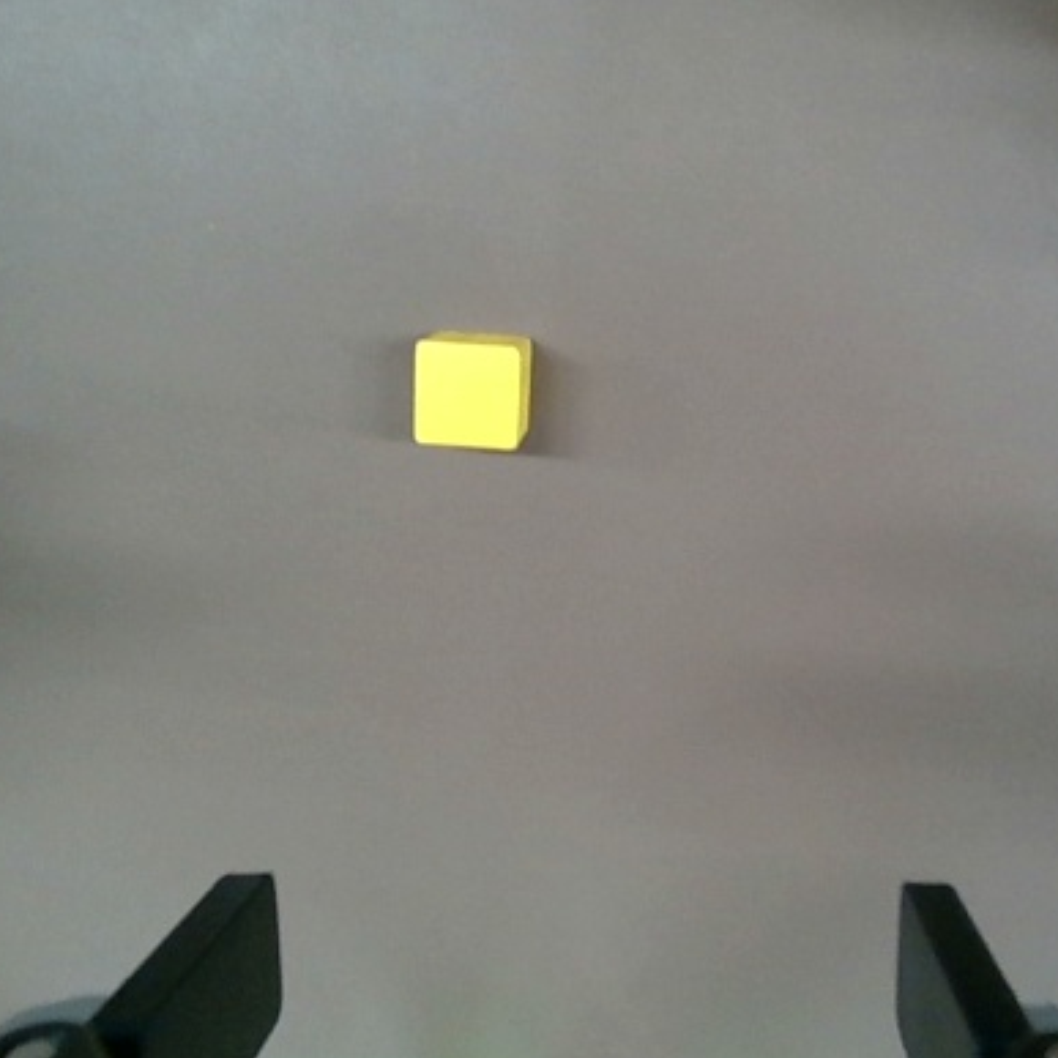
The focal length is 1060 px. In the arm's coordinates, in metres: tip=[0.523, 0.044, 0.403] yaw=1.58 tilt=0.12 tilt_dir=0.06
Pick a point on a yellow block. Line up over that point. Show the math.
Yellow block: pixel (471, 375)
Where the gripper would land: (634, 457)
Offset right in the picture ≈ -0.075 m
Offset up in the picture ≈ 0.049 m
Picture right, in the arm's axes = (cos(yaw), sin(yaw)) = (cos(1.58), sin(1.58)) = (-0.009, 1.000)
Picture up, in the arm's axes = (-sin(yaw), cos(yaw)) = (-1.000, -0.009)
Move = offset right · picture right + offset up · picture up = -0.075 · (-0.009, 1.000) + 0.049 · (-1.000, -0.009) = (-0.048, -0.075) m
New position = tip + move = (0.523, 0.044) + (-0.048, -0.075) = (0.475, -0.031) m
Distance to move = √((-0.048)² + (-0.075)²) = 0.089 m
Lined up to begin with (within 0.02 m)? 0.089 ≥ 0.02, so no
